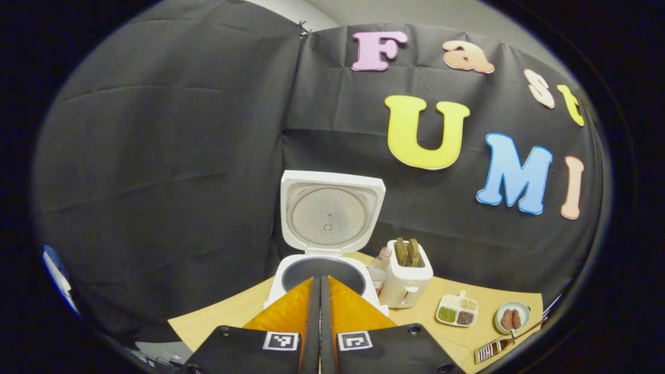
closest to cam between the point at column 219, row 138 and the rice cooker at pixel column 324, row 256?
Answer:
the rice cooker at pixel column 324, row 256
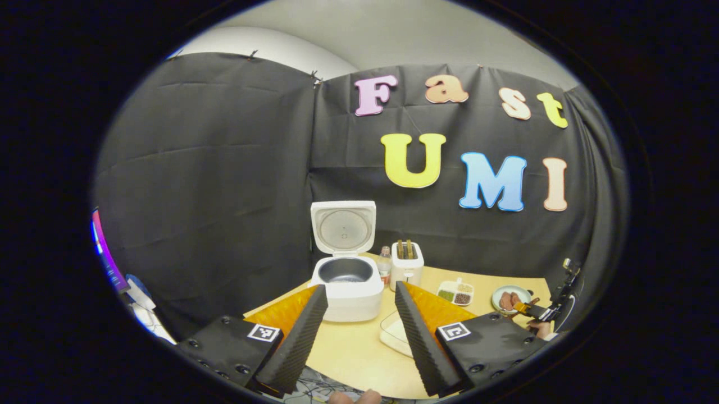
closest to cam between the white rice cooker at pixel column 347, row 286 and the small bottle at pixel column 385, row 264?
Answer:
the white rice cooker
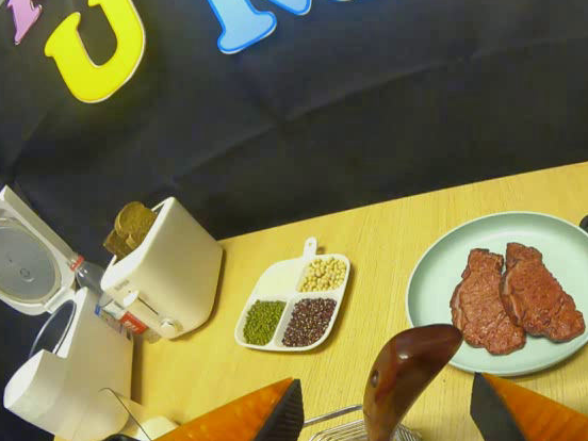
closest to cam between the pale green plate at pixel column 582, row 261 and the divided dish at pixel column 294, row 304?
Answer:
the pale green plate
